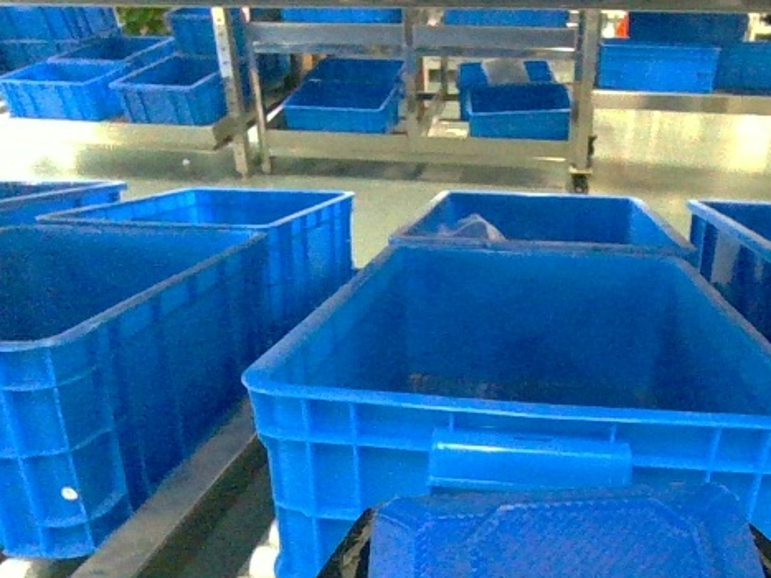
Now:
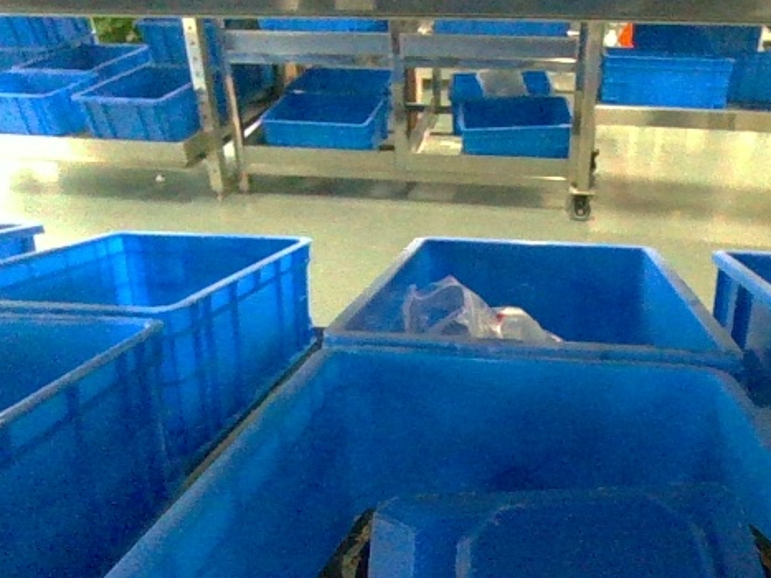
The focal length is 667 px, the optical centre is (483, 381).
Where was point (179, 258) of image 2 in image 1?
[242, 210]
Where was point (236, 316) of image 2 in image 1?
[306, 243]
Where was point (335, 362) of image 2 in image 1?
[400, 254]
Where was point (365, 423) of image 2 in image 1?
[420, 301]
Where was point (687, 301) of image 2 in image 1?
[660, 225]
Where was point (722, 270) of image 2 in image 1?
[695, 213]
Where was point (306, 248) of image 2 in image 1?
[350, 199]
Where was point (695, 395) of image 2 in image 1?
[660, 274]
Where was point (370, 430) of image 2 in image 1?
[423, 306]
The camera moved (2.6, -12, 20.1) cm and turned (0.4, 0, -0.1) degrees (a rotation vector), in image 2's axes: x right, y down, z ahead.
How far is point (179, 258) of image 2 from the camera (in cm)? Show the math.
Match in image 1: (242, 210)
Lens distortion: small
Corrected for the turn = (242, 210) rotated by (-0.4, 0, 0.1) degrees = (243, 215)
Disparity in x = 243 - 179 = 64 px
Pixels from centre = 243 - 483 = -240 px
Depth = (focal length * move right - pixels from centre * move ahead) / disparity = (667 * 2.6 - (-240) * 20.1) / 64 = (1734.2 - (-4824)) / 64 = 6558.2 / 64 = 102.5 cm
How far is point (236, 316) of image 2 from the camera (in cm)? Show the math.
Match in image 1: (306, 243)
Lens distortion: small
Corrected for the turn = (306, 243) rotated by (-0.4, 0, 0.1) degrees = (306, 248)
Disparity in x = 306 - 236 = 70 px
Pixels from centre = 306 - 483 = -177 px
Depth = (focal length * move right - pixels from centre * move ahead) / disparity = (667 * 2.6 - (-177) * 20.1) / 70 = (1734.2 - (-3557.7)) / 70 = 5291.9 / 70 = 75.6 cm
